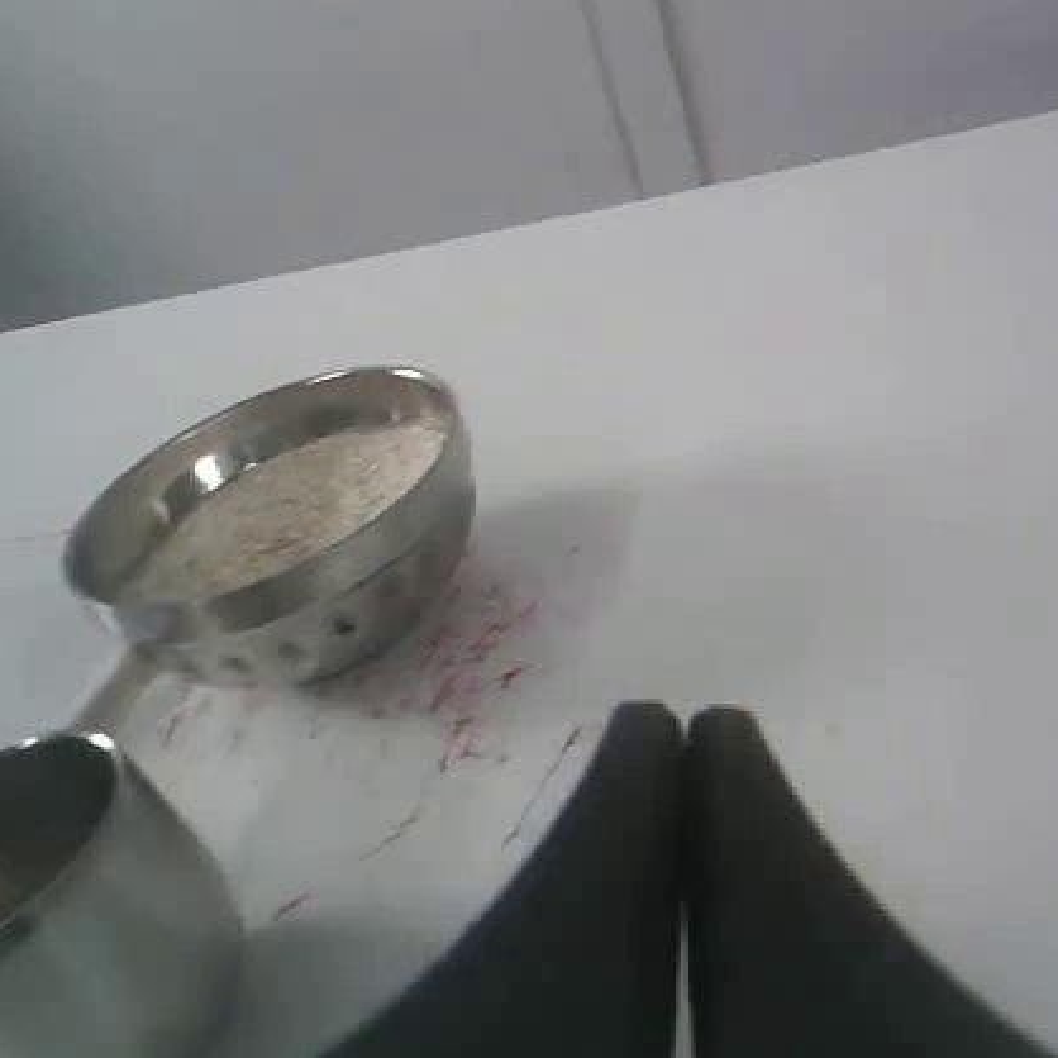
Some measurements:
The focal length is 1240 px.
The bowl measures 125mm across.
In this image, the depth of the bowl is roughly 387mm.
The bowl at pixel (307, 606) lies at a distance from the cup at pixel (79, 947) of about 126mm.
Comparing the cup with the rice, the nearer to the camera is the cup.
